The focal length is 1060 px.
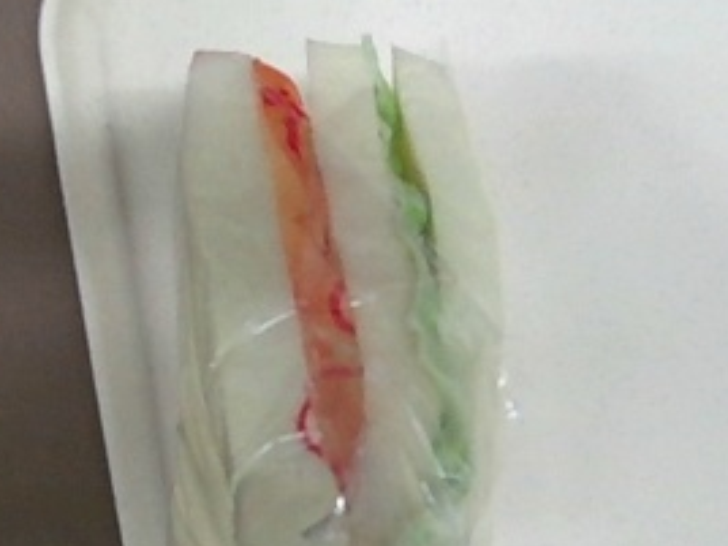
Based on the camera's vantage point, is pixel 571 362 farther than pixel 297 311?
Yes

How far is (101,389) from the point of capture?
11.15 inches

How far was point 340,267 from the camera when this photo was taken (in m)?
0.17

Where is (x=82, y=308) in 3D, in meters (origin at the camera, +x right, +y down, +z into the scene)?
(-0.072, 0.009, 0.281)

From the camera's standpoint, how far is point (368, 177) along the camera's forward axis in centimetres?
18.2

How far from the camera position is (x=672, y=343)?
0.28 m

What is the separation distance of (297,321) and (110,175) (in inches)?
4.71

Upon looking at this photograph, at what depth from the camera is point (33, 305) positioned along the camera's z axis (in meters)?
0.28

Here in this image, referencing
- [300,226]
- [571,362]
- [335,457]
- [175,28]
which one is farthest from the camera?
[571,362]

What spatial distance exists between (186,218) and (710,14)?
5.82 inches

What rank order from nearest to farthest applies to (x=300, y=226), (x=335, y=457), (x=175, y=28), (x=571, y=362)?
(x=335, y=457) < (x=300, y=226) < (x=175, y=28) < (x=571, y=362)

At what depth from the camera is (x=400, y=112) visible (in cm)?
20.2

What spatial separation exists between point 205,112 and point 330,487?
0.248 ft

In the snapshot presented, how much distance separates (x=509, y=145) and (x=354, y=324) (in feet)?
0.38

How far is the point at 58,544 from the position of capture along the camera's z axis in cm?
30.1

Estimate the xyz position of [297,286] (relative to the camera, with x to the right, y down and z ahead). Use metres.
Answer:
(-0.010, 0.002, 0.168)

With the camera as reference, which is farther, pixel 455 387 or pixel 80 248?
pixel 80 248

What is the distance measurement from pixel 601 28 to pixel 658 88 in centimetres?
2.2

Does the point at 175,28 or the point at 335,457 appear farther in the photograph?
the point at 175,28

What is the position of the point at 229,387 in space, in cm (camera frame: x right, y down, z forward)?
(-2.0, 1.7, 16.2)

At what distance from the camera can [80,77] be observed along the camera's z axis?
10.25 inches

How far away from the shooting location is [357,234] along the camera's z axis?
0.571 ft

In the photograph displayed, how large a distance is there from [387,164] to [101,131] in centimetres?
10.4
